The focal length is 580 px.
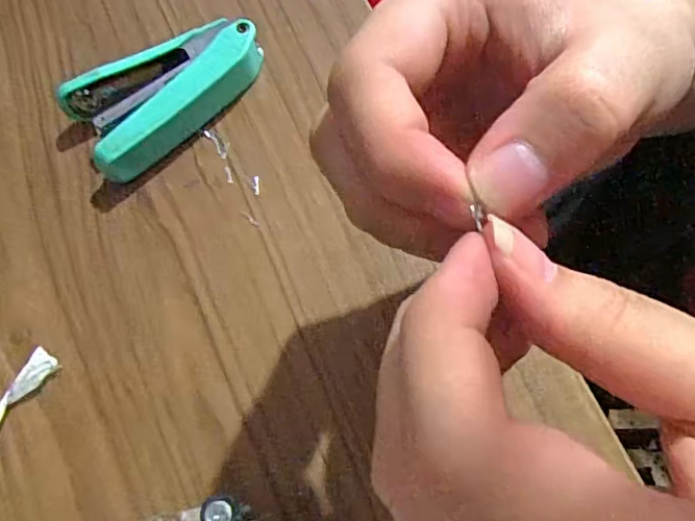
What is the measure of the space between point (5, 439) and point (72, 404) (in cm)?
2.8

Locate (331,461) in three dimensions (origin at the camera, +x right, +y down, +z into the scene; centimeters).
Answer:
(-0.6, 7.5, 21.7)

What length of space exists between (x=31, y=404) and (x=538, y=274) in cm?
21.7

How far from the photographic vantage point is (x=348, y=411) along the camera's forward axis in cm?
22.5

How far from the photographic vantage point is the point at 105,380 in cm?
23.9

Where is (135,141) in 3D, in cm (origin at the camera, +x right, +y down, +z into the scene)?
(-9.1, -5.1, 25.2)

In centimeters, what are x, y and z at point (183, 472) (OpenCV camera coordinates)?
(-6.2, 8.0, 22.2)

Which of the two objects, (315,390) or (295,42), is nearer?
(315,390)

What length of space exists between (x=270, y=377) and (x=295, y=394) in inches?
0.49

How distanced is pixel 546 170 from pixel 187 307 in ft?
0.585

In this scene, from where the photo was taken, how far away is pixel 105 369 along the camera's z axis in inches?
9.44

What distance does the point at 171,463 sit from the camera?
0.735 feet

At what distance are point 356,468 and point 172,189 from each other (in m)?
0.145

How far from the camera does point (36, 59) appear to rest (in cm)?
29.2

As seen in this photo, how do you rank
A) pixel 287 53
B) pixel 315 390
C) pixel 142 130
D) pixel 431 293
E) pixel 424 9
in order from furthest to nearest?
pixel 287 53, pixel 142 130, pixel 315 390, pixel 424 9, pixel 431 293

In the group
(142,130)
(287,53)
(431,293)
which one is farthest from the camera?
(287,53)

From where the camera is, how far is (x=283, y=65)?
28.3 cm

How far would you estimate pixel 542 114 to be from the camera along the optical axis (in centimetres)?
10.5

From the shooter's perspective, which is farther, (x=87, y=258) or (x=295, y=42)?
(x=295, y=42)

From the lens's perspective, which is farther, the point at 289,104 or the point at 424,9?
the point at 289,104

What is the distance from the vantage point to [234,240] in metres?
0.254

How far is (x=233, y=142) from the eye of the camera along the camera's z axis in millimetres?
269

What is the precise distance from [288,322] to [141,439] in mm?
72
